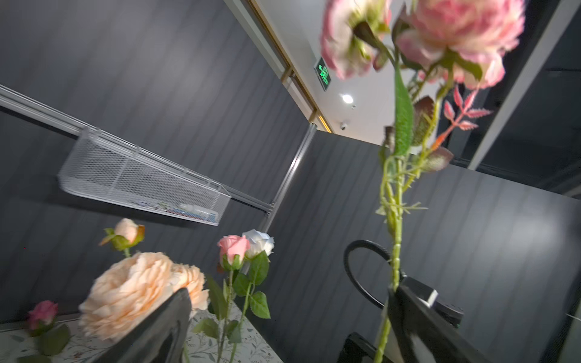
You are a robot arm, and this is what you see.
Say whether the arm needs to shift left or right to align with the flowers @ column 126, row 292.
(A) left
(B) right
(A) left
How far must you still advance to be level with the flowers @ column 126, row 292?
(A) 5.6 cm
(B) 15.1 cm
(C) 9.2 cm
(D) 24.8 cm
(A) 5.6 cm
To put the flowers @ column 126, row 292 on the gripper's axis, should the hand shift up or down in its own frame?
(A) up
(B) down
(B) down
